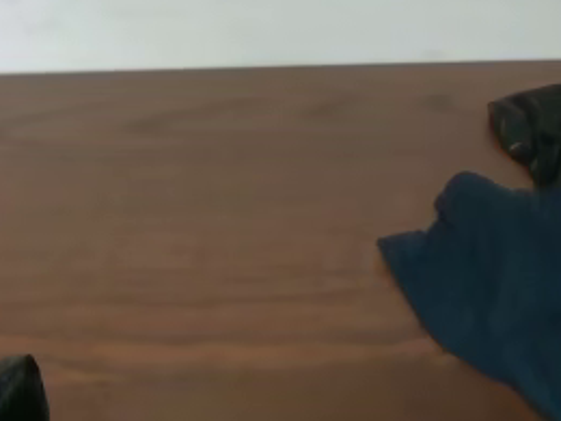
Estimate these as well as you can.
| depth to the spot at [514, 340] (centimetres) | 31.7 |
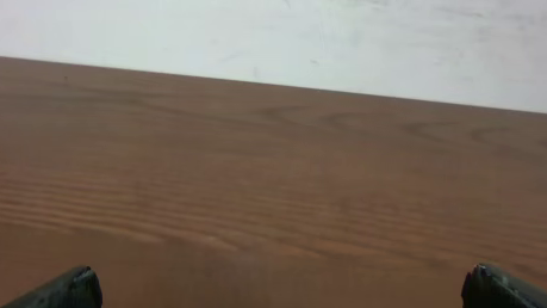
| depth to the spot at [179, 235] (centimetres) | 33.0 |
